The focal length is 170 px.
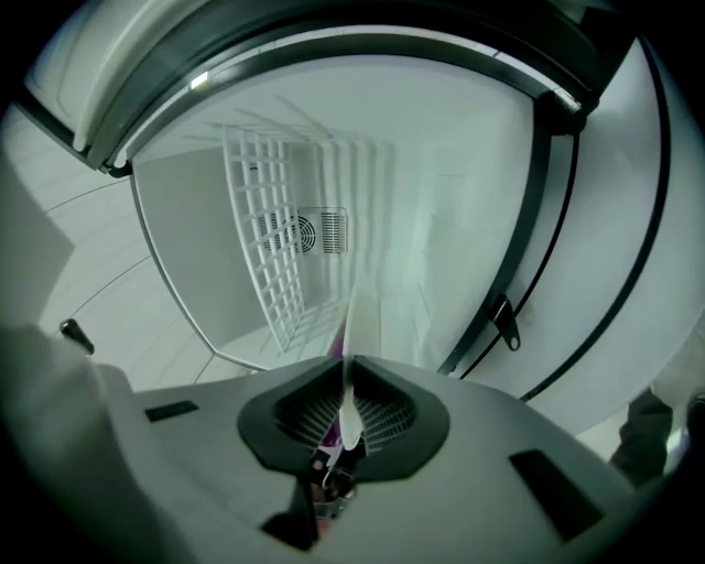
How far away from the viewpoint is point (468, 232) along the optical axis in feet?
0.489

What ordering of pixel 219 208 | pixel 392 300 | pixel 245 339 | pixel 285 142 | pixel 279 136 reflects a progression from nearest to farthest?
pixel 279 136 → pixel 285 142 → pixel 219 208 → pixel 245 339 → pixel 392 300

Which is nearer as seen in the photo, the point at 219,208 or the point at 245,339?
the point at 219,208

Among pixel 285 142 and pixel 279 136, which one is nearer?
pixel 279 136

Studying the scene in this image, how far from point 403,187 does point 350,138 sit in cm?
12.6

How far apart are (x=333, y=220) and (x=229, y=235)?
216mm

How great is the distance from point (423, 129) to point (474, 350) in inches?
11.95

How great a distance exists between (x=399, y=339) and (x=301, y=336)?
0.204 metres

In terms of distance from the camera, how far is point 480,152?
10.8 cm

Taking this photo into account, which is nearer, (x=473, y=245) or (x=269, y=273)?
(x=473, y=245)

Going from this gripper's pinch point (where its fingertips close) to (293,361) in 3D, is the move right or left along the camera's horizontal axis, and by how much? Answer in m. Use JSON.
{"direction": "left", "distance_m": 0.103}

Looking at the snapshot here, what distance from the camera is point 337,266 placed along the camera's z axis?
382mm

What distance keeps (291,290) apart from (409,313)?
26.5 centimetres

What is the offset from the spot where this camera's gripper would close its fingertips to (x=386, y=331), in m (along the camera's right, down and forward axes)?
(0.081, 0.061, 0.237)

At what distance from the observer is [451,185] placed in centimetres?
18.2

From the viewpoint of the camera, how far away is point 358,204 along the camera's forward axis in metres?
0.305

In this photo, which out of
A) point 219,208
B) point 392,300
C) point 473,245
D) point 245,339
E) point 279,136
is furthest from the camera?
point 392,300

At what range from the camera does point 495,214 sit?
4.21 inches

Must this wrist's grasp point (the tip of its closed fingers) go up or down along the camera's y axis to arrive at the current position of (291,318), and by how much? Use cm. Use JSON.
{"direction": "down", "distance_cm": 3.1}

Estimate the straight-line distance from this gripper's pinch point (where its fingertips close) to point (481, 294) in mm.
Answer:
135

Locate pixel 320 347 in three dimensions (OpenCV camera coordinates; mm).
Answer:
(-63, 139, 315)

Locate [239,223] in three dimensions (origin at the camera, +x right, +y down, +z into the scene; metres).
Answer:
(-0.129, -0.064, 0.166)

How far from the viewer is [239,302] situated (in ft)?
1.107

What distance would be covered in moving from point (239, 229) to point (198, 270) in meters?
0.167

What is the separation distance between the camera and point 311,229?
0.338 meters

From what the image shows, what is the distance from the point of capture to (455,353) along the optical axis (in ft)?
0.581

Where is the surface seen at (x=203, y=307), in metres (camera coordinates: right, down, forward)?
(-0.285, 0.057, 0.255)
